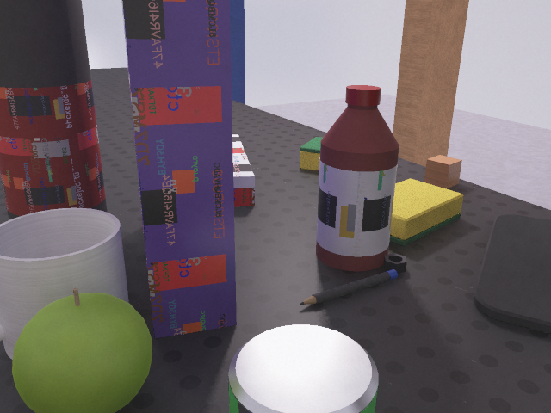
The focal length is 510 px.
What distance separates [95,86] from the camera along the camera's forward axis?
1410 mm

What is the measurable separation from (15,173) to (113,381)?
0.261m

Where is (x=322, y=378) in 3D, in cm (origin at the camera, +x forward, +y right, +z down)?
(27.7, 2.6, 9.4)

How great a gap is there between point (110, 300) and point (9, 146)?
0.227 meters

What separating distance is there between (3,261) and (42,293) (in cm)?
2.9

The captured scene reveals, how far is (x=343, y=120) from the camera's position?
433mm

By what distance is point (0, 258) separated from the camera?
0.312 metres

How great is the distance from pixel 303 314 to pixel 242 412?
5.38 inches

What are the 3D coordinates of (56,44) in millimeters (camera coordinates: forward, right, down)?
(425, -179, -133)

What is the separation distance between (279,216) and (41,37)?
29.0 centimetres

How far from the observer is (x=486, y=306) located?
391mm

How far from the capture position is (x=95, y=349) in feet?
0.875

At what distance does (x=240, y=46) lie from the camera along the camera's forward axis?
9.019 ft

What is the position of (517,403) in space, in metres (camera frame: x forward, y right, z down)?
(0.307, 0.149, 0.121)

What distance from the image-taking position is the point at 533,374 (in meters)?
0.330

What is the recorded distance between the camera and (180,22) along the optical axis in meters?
0.295

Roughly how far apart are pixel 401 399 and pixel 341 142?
0.210 metres

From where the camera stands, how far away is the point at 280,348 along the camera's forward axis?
0.989 ft
